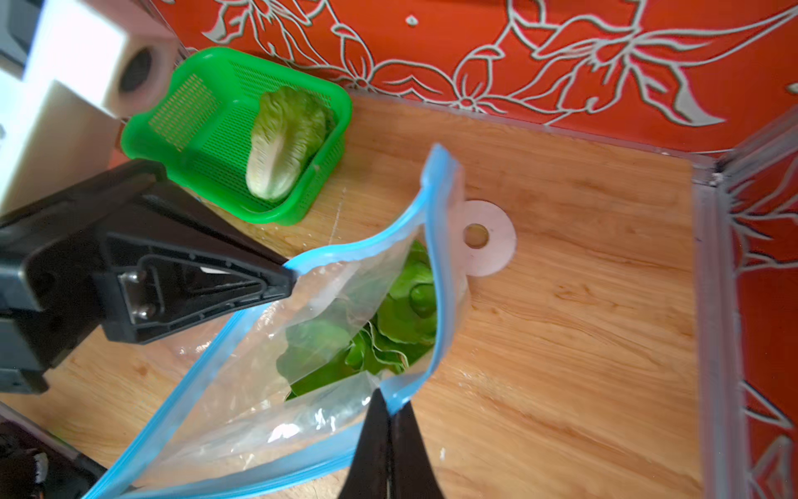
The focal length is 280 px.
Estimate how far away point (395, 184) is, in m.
0.517
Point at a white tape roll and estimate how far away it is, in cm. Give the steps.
Position in the image: (488, 258)
Endpoints: (489, 202), (489, 274)
Apparent span = 274 − 202 = 72 px
Real span ≈ 11.5 cm
Distance = focal length × real span ÷ apparent span = 280 × 11.5 ÷ 72 = 44.7 cm
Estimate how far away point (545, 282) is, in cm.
42.5
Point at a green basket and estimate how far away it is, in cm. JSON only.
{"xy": [192, 134], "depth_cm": 58.8}
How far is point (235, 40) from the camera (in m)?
0.638
